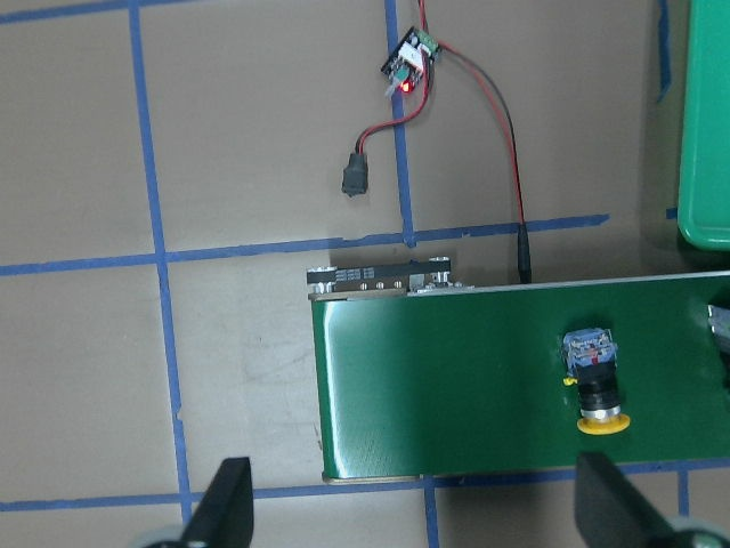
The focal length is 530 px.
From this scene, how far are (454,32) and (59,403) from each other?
521 mm

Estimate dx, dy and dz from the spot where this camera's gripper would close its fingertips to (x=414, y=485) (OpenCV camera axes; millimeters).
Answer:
(32, 145, 350)

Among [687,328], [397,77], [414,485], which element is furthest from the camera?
[414,485]

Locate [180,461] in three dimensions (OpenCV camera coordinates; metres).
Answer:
(-0.185, 0.183, 0.522)

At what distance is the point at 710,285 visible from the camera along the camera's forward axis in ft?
1.372

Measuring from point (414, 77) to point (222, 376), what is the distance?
33.5 cm

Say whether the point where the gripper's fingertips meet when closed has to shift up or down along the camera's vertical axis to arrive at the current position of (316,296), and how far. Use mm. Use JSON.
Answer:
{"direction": "up", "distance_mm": 41}

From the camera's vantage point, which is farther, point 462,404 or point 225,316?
point 225,316

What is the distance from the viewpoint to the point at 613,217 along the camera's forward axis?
48.8 cm

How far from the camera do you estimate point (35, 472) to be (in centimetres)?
53.0

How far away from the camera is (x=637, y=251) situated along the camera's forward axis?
48.9 cm

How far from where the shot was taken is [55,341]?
52.1 centimetres

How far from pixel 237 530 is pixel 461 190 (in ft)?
1.336

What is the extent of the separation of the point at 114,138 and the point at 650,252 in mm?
516

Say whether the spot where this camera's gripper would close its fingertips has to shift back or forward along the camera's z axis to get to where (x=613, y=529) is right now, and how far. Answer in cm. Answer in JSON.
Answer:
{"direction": "back", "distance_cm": 3.9}

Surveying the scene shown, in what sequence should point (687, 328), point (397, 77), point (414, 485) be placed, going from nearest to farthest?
point (687, 328)
point (397, 77)
point (414, 485)

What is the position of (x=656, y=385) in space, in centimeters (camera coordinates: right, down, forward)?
(23.1, 8.7, 42.3)

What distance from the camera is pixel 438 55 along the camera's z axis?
1.590 feet

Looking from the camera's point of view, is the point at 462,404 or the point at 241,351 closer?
the point at 462,404

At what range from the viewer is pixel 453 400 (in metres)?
0.431

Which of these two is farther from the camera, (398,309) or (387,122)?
(387,122)

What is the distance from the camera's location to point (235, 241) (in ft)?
1.661

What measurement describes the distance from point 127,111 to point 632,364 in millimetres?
503

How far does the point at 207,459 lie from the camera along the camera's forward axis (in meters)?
0.520

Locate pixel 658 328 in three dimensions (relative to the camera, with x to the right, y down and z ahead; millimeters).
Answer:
(231, 41, 421)

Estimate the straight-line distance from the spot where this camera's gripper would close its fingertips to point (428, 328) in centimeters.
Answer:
27.1

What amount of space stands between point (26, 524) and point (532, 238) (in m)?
0.577
